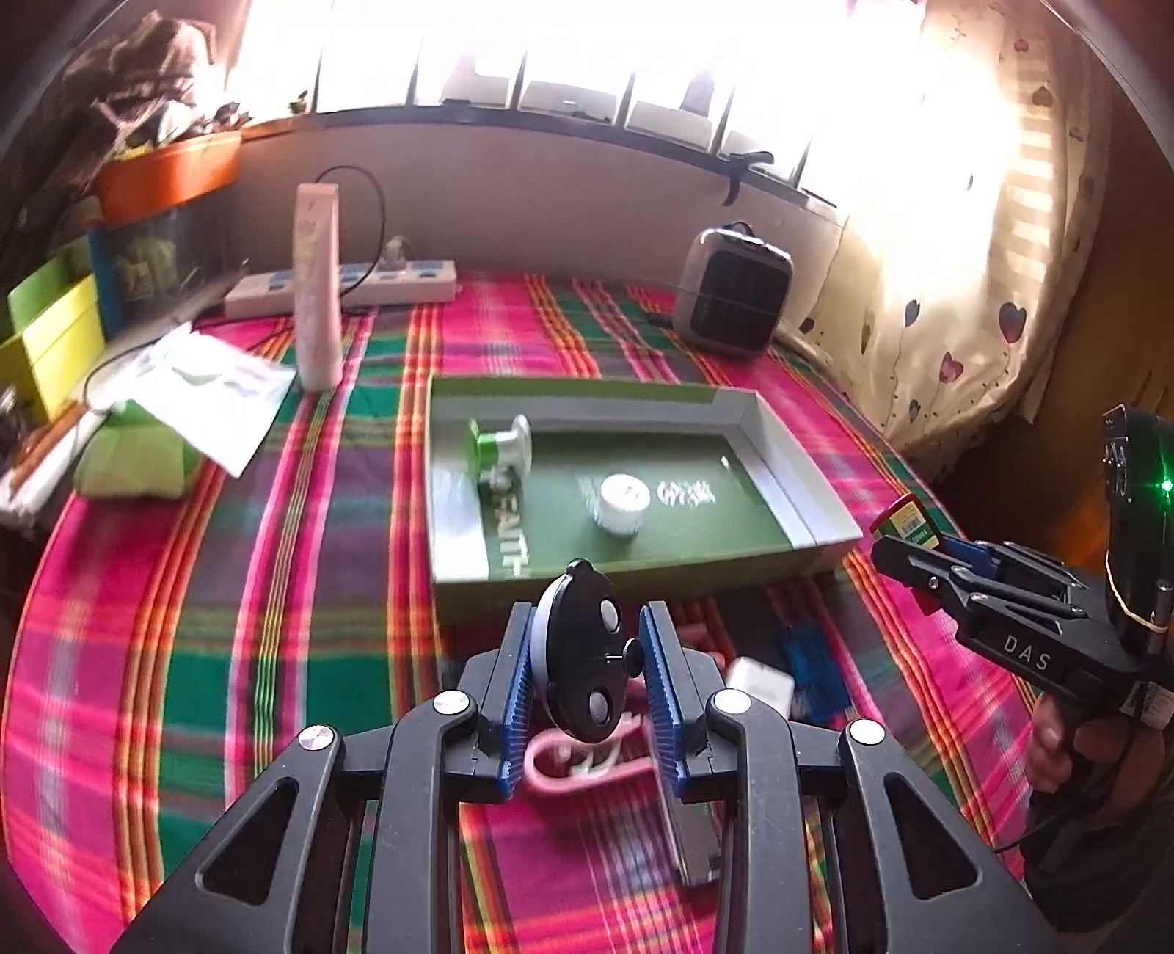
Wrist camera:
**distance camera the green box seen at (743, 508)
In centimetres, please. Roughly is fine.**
Approximately 28cm

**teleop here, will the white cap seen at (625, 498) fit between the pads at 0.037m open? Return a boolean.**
True

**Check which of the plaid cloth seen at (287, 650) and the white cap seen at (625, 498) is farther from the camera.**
The white cap

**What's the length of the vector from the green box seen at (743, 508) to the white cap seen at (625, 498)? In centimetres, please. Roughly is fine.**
Approximately 9cm

